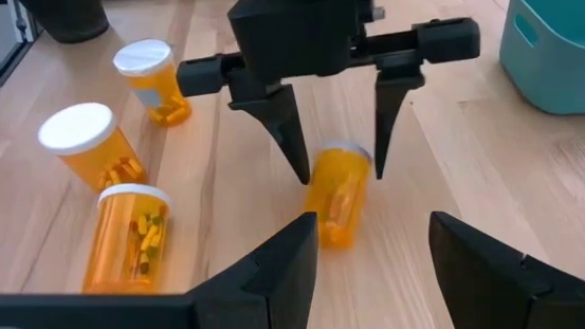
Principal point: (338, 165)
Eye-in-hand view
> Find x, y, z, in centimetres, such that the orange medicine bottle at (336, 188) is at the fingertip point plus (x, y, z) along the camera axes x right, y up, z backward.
(-1.3, 0.3, -12.4)
